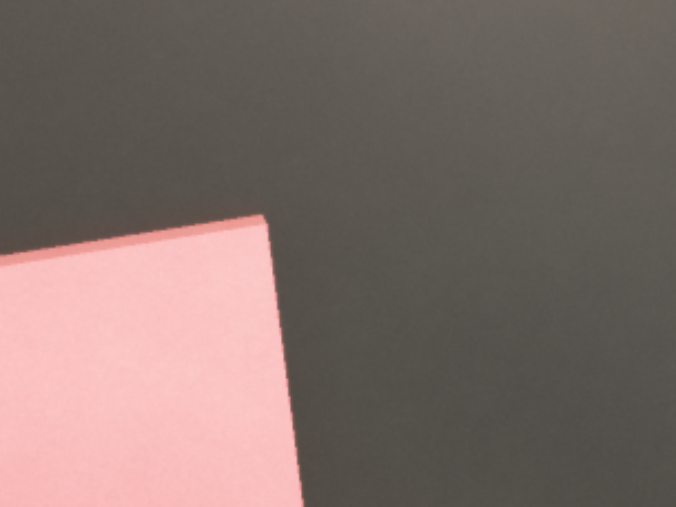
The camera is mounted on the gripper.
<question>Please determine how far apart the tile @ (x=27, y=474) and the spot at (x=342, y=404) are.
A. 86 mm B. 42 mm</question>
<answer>B.</answer>
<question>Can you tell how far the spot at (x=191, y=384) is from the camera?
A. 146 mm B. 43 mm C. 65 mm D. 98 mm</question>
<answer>A.</answer>
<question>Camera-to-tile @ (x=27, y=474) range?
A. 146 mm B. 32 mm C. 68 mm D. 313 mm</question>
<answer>A.</answer>
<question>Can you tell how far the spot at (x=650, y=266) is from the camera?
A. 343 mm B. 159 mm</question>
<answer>B.</answer>
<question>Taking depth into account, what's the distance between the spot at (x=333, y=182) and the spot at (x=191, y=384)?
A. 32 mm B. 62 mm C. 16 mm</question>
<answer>A.</answer>
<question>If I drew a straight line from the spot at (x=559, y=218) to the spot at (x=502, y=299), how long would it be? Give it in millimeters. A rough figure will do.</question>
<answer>14 mm.</answer>
